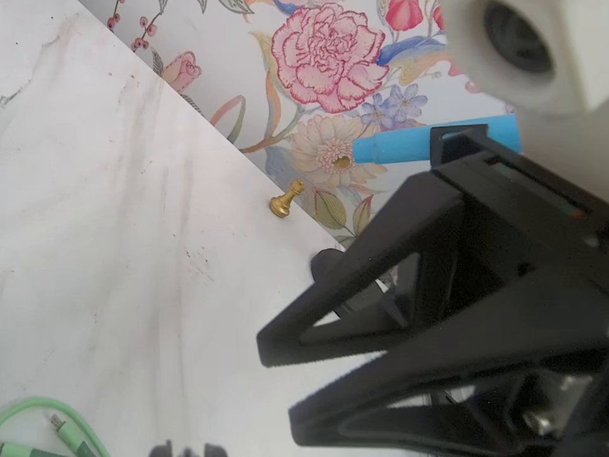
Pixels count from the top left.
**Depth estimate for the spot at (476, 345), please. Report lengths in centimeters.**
11.1 centimeters

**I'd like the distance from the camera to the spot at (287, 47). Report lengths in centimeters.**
63.2 centimeters

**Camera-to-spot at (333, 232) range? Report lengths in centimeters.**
71.9 centimeters

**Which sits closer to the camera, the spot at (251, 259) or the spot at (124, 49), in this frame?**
the spot at (251, 259)

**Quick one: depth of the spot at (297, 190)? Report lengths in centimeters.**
54.1 centimeters

